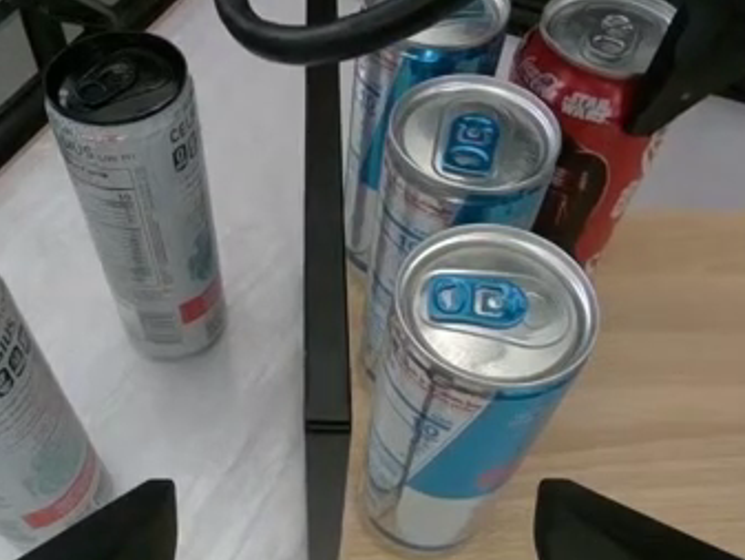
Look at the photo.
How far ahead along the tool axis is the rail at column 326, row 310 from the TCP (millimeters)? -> Approx. 79 mm
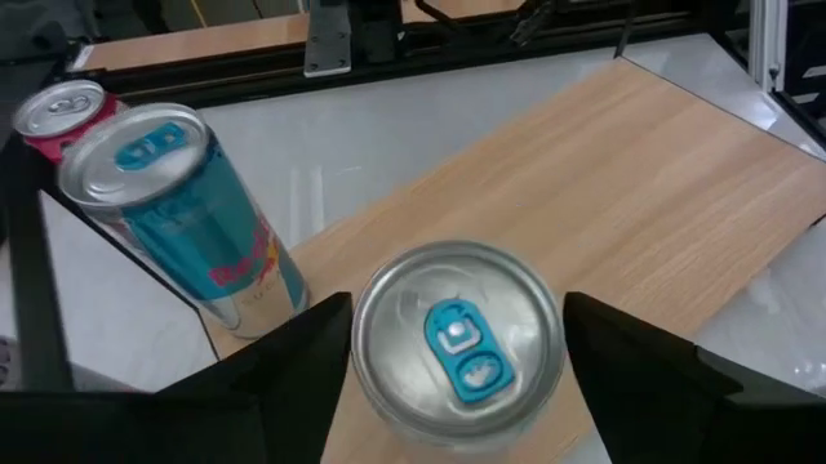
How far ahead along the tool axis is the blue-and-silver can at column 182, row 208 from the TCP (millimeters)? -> Approx. 45 mm
